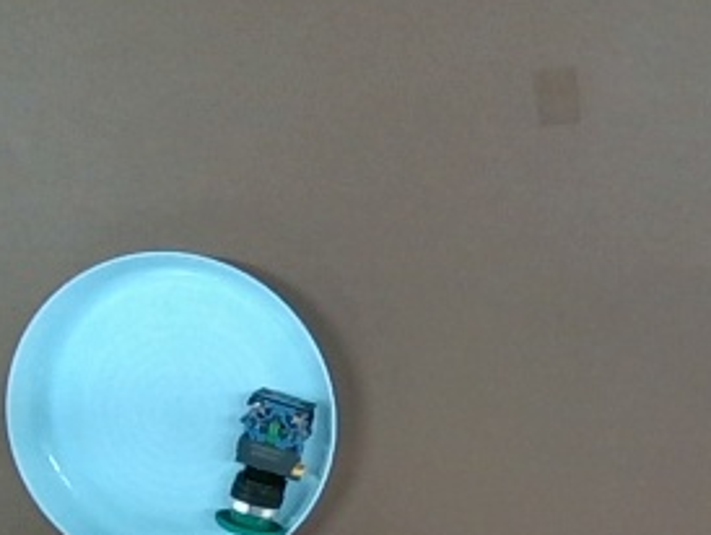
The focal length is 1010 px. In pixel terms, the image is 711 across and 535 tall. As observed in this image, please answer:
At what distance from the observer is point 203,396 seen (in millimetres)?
577

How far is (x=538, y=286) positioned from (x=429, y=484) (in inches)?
5.03

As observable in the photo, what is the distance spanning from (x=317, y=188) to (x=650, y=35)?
19.6 cm

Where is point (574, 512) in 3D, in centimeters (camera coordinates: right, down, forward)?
(12.5, 13.9, 55.2)

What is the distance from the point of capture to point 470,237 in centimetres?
55.6

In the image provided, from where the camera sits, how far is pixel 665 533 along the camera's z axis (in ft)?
1.790

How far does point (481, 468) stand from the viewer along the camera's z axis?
55.9cm

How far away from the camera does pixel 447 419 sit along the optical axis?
22.10 inches

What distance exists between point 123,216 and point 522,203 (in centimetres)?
22.1

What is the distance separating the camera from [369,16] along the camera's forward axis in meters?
0.561

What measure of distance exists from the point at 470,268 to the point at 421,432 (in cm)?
9.6

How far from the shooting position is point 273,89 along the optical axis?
0.569 metres

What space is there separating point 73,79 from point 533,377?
0.299 metres

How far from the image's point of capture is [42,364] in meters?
0.582

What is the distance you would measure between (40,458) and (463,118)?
303 millimetres

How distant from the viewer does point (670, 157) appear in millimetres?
540

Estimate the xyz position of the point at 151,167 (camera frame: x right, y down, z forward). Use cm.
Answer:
(-11.0, -5.3, 58.0)

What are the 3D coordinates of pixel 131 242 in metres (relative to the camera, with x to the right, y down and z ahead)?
(-0.123, -0.012, 0.583)
